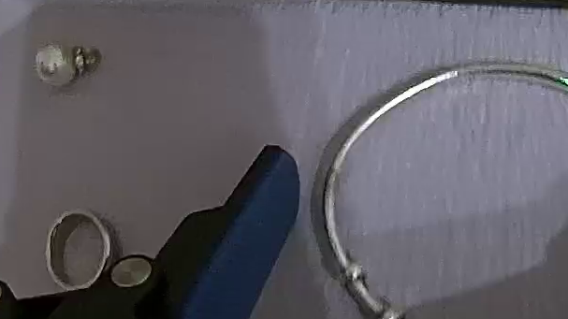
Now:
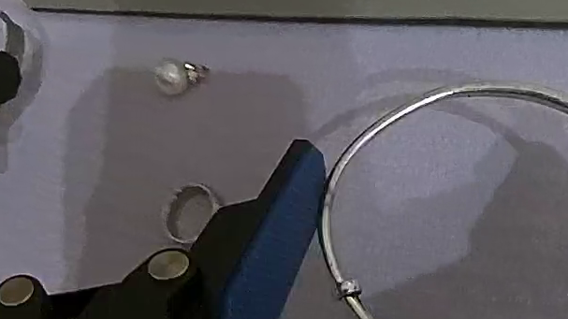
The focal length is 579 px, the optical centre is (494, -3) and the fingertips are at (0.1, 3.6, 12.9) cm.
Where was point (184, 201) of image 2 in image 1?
[67, 232]
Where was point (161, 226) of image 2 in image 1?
[45, 263]
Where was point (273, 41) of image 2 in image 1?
[180, 17]
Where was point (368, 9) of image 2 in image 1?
out of view
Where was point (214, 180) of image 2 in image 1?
[103, 205]
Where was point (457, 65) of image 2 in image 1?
[413, 52]
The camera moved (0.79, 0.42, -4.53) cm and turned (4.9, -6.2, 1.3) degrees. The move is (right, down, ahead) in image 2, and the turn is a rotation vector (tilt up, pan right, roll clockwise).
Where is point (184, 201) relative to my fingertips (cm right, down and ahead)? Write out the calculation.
Same point in image 1: (67, 232)
Lens distortion: too large to triangulate
Depth ~ 15.6 cm
Right of the camera ~ -9.8 cm
Down from the camera ~ 6.4 cm
Offset = (right, down, depth) - fingertips = (-9.8, 6.4, 15.6) - (0.1, 3.6, 12.9) = (-9.9, 2.8, 2.7) cm
Between the fingers? no
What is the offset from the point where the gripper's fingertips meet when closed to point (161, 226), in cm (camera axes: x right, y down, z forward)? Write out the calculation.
Same point in image 1: (45, 263)
Lens distortion: too large to triangulate
Depth ~ 15.0 cm
Right of the camera ~ -10.5 cm
Down from the camera ~ 7.2 cm
Offset = (right, down, depth) - fingertips = (-10.5, 7.2, 15.0) - (0.1, 3.6, 12.9) = (-10.6, 3.6, 2.1) cm
Between the fingers? no
